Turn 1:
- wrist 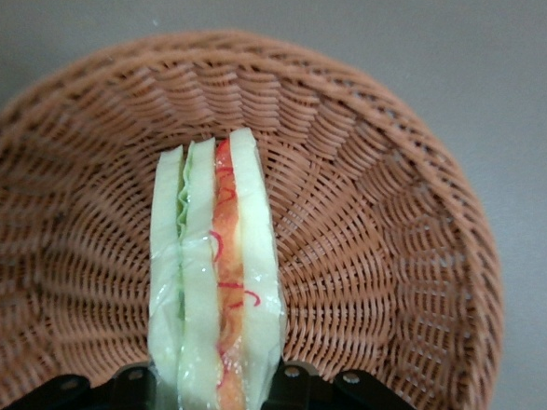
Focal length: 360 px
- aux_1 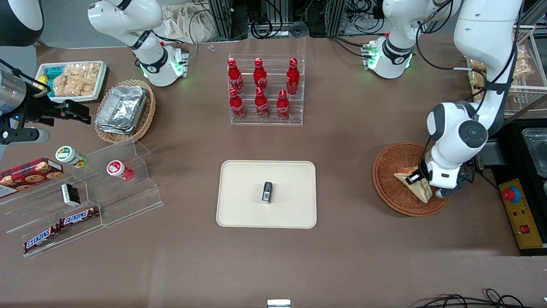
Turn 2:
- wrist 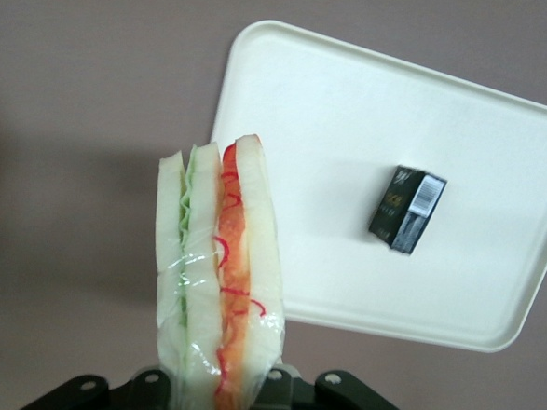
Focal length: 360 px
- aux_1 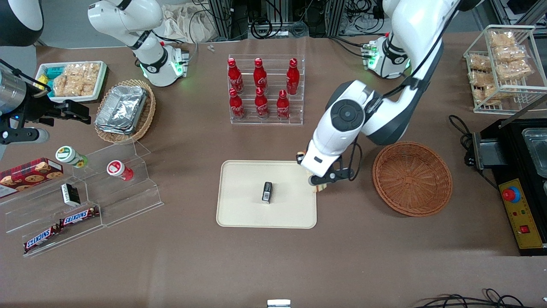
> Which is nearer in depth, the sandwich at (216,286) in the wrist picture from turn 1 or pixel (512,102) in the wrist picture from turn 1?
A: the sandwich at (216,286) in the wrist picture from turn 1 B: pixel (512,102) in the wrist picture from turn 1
A
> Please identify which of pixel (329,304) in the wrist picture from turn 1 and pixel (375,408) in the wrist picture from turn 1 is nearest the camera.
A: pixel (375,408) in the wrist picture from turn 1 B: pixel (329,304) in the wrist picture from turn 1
A
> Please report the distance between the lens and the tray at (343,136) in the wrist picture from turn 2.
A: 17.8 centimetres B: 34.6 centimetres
B
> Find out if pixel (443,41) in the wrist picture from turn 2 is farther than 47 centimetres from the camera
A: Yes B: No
B
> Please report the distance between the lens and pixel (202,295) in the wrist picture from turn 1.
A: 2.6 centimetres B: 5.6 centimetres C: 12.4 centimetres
C
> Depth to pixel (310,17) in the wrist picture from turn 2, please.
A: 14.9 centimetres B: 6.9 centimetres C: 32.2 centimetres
C
